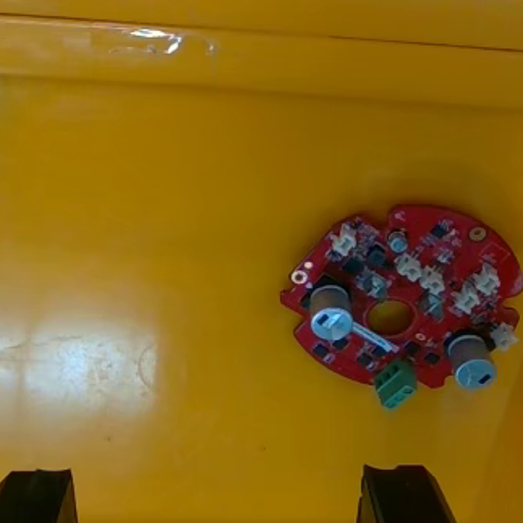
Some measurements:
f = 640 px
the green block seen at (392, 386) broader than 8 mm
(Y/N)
Y
